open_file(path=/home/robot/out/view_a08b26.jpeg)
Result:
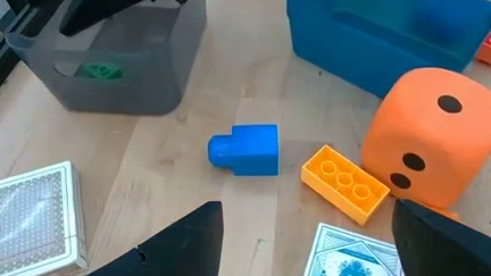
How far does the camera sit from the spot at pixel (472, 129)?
23.6 cm.

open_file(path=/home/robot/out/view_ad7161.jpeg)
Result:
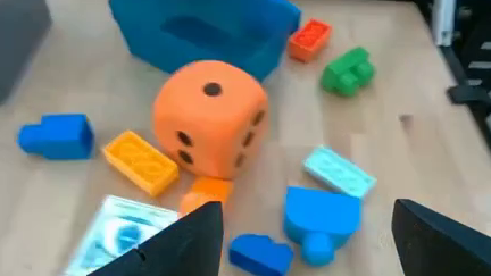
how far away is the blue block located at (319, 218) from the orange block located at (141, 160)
16.8 cm.

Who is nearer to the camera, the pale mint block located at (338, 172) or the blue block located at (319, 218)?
The blue block.

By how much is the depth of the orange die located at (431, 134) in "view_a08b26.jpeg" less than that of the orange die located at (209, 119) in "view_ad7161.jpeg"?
6.0 cm.

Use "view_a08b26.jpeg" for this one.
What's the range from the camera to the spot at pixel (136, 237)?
29.0 cm.

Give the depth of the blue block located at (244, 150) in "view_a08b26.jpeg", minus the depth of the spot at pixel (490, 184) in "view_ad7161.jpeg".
-6.4 cm.

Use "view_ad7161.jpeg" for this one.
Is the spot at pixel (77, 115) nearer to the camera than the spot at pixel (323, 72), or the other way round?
The spot at pixel (77, 115).

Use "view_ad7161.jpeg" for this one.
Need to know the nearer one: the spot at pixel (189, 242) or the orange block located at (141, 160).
The spot at pixel (189, 242).

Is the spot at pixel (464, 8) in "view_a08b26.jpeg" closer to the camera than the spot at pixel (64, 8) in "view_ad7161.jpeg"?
Yes.

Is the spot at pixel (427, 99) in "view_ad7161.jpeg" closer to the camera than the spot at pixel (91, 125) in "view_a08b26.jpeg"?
No.

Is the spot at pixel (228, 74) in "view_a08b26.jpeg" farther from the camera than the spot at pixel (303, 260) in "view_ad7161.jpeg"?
Yes.

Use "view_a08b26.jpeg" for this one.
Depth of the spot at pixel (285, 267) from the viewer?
26.8 cm.

